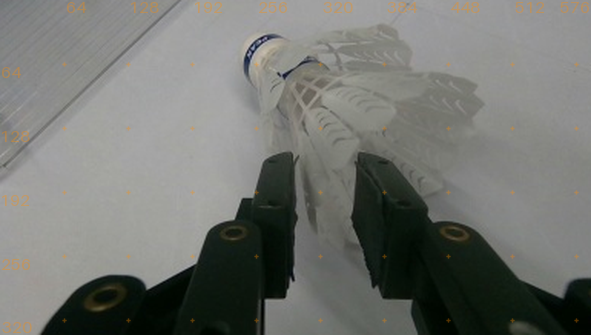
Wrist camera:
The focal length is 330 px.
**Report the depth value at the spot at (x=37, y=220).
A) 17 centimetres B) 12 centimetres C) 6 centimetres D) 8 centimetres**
A)

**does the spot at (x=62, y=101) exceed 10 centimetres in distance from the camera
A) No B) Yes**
B)

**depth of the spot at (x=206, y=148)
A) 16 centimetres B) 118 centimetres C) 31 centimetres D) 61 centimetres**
A)

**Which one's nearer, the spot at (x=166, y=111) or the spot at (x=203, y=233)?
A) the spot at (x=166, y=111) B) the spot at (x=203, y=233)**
B)

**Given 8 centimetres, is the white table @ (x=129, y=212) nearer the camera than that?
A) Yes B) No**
B)

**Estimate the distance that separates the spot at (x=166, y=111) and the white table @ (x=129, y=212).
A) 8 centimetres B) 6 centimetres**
B)

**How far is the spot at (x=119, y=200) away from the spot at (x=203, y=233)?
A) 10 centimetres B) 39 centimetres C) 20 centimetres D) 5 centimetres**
D)

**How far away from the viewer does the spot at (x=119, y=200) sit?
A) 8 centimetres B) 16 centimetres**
B)

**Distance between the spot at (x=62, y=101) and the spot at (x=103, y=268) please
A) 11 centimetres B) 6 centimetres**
A)

